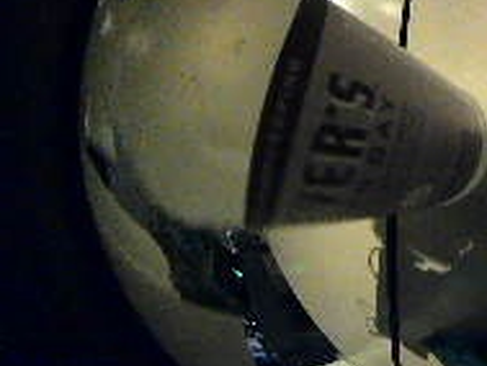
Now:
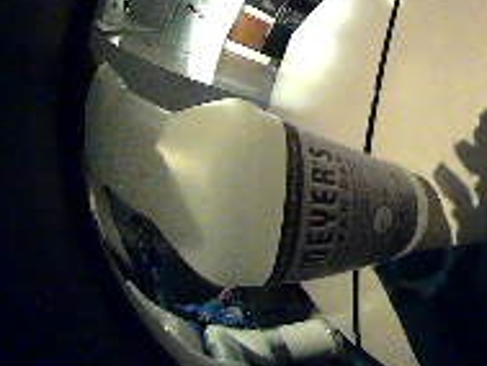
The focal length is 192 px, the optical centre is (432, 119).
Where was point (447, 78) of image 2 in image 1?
out of view
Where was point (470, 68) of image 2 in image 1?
out of view
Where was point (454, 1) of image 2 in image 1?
out of view
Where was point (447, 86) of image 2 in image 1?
out of view
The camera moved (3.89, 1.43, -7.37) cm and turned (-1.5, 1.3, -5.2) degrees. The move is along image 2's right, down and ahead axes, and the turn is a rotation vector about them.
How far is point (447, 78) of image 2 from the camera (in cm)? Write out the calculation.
Match in image 1: out of view, so can't triangulate
Depth by eye ~ 19.6 cm
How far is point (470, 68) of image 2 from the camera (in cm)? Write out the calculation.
Match in image 1: out of view, so can't triangulate
Depth by eye ~ 18.3 cm
